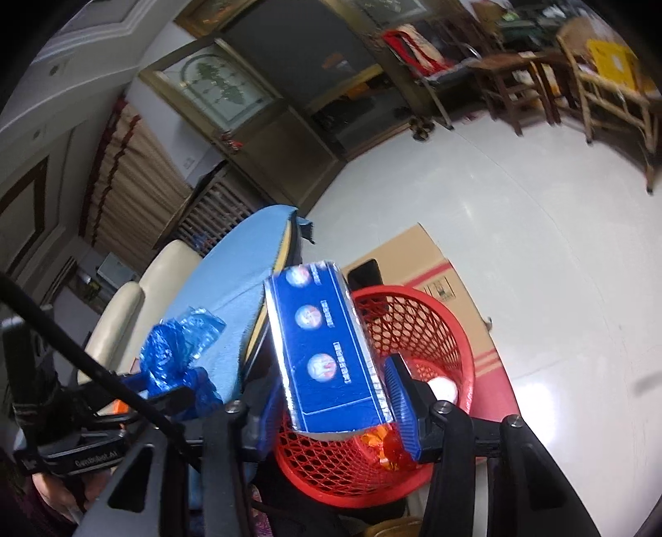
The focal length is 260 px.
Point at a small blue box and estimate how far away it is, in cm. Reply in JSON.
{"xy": [334, 390], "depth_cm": 9.3}
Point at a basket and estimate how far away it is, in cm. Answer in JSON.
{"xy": [341, 474], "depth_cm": 22.9}
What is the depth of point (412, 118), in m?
1.976
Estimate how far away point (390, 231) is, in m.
1.322
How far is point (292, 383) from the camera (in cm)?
9.5
